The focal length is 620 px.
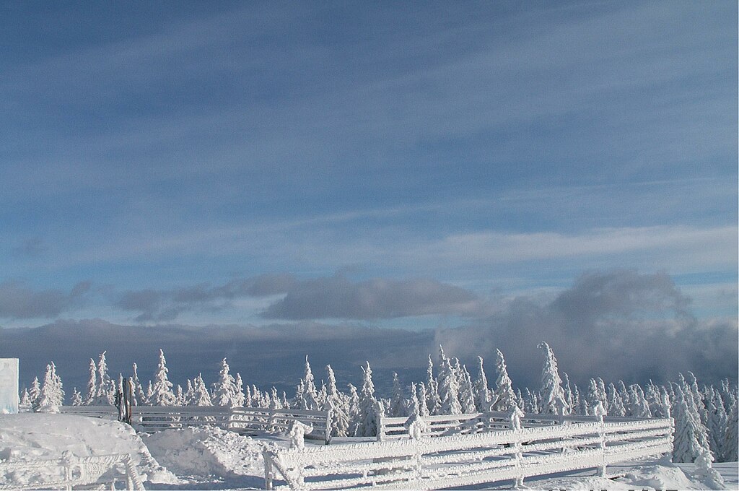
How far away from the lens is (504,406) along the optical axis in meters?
58.4

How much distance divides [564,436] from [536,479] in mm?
1811

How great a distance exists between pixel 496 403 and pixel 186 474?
45.3 meters

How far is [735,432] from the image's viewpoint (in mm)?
62375

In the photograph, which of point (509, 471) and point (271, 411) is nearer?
point (509, 471)

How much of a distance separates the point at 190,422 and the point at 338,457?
1965cm

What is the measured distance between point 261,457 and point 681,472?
1260cm

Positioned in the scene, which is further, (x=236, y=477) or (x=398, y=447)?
(x=236, y=477)

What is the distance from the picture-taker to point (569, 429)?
1658 cm

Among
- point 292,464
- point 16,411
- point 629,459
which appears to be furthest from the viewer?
point 16,411

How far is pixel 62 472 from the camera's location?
14.0 meters

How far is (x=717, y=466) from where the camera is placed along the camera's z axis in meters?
20.3

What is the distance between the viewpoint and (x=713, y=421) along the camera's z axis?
239ft

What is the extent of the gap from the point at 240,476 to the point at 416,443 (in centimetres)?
631

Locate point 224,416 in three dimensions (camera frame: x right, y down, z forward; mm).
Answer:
(-6639, 7831, 28297)

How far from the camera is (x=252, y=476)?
57.2 feet

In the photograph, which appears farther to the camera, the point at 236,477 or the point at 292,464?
the point at 236,477

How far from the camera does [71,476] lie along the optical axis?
13516 millimetres

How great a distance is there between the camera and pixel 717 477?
672 inches

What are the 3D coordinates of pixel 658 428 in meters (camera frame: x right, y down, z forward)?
(9.63, 6.09, 20.55)

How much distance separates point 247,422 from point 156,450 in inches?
281

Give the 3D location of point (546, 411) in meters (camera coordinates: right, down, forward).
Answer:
(14.35, 13.42, 49.97)

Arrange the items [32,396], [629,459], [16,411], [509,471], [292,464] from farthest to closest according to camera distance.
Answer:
[32,396]
[16,411]
[629,459]
[509,471]
[292,464]
